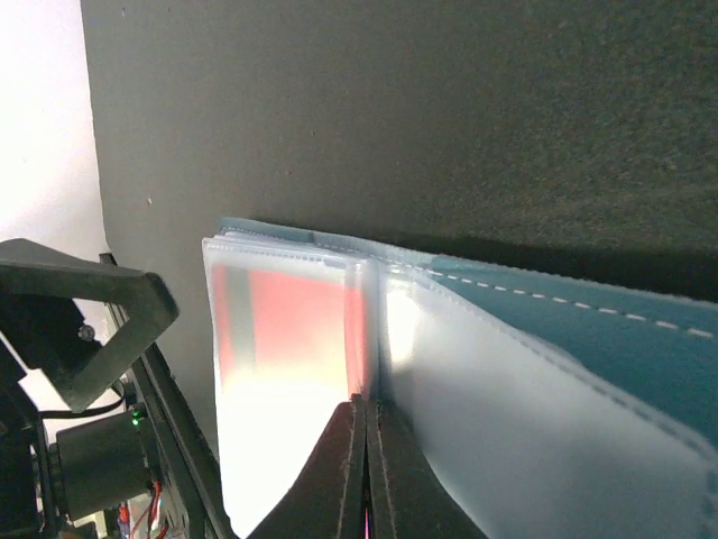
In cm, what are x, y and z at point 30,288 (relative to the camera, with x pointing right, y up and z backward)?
(-10.4, -0.6, -14.0)

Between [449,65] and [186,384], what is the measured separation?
24.8 cm

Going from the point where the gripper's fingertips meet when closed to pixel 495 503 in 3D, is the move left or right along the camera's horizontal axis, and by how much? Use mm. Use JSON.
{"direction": "right", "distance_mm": 20}

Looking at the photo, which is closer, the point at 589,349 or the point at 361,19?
the point at 589,349

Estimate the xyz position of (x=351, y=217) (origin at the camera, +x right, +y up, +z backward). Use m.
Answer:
(-0.001, 0.012, -0.099)

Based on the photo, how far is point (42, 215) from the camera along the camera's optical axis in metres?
0.510

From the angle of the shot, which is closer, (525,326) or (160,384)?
(525,326)

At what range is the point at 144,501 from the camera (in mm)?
341

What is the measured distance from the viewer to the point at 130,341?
0.449 feet

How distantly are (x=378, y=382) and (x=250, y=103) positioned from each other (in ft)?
0.306

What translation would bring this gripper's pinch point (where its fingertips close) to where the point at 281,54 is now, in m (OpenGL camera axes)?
(-0.022, 0.090, -0.019)

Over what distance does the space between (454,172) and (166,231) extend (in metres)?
0.212

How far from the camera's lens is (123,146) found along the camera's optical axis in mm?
323

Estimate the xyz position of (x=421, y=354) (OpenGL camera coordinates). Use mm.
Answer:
(12, -15, -79)

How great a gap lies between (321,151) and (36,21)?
20.35 inches

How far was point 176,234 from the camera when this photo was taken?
22.7 centimetres

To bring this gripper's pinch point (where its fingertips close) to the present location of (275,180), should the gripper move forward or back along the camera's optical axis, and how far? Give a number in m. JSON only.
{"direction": "forward", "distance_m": 0.032}

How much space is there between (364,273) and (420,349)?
0.018 meters

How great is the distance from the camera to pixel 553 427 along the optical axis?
2.39 inches

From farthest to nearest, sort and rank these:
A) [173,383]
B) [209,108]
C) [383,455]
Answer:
[173,383]
[209,108]
[383,455]

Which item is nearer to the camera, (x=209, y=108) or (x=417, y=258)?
(x=417, y=258)

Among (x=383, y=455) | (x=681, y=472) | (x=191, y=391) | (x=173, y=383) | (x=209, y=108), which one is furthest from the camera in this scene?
(x=173, y=383)

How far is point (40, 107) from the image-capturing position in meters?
0.471

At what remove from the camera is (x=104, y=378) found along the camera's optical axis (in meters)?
0.148

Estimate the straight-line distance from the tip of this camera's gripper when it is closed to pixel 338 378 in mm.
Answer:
12

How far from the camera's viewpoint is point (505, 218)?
0.217ft

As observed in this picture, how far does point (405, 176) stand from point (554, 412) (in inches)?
1.86
